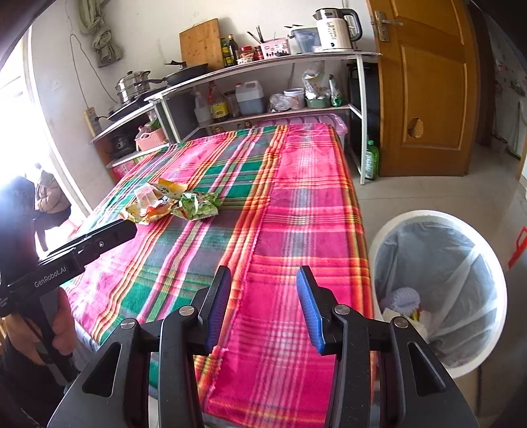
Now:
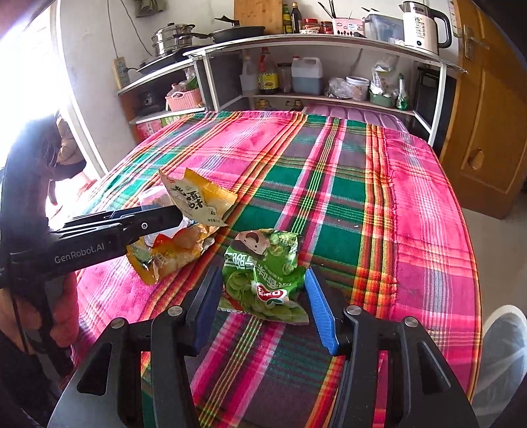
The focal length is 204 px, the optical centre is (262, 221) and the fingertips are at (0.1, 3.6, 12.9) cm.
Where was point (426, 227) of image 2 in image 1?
[300, 170]
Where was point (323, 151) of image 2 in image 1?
[241, 151]
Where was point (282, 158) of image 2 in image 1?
[215, 162]
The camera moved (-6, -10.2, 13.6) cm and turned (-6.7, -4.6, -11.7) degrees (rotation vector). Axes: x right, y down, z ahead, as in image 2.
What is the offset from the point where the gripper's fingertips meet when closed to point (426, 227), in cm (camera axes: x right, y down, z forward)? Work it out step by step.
Match in image 1: (300, 170)
Lens distortion: too large to triangulate
Estimated depth ≈ 15.0 cm
Right of the camera ≈ 16.0 cm
Down from the camera ≈ 0.5 cm
Offset = (right, down, depth) - fingertips = (16.0, 0.5, 15.0) - (0.1, 3.6, 12.9) = (15.9, -3.1, 2.1) cm
Between the fingers? no
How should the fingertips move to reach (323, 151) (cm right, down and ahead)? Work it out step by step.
Match in image 1: (241, 151)
Lens distortion: too large to triangulate
Estimated depth ≈ 25.4 cm
Right of the camera ≈ 8.3 cm
Down from the camera ≈ -9.4 cm
Offset = (right, down, depth) - fingertips = (8.3, -9.4, 25.4) - (0.1, 3.6, 12.9) = (8.2, -13.0, 12.5) cm
Between the fingers? no
